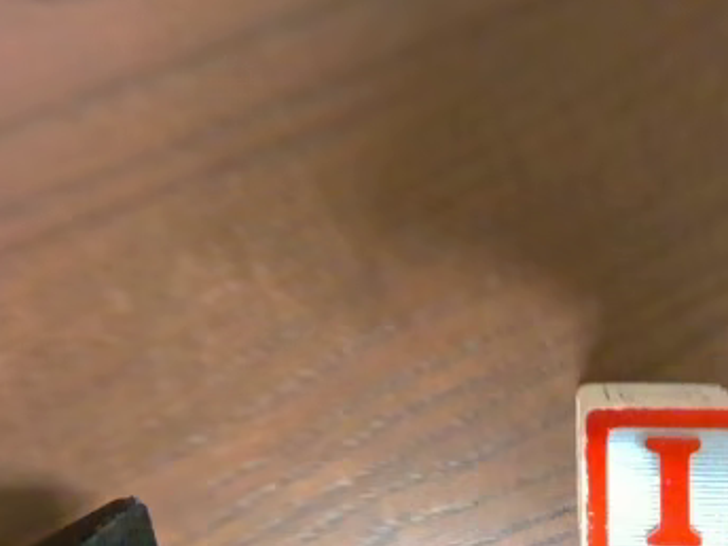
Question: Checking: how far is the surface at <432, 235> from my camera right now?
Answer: 15.4 cm

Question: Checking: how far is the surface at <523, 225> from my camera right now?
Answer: 14.9 cm

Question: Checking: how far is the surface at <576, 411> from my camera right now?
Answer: 14.4 cm

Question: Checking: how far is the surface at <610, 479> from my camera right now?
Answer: 11.4 cm

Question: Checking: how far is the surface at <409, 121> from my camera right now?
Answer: 15.7 cm

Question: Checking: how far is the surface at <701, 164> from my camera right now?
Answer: 13.9 cm

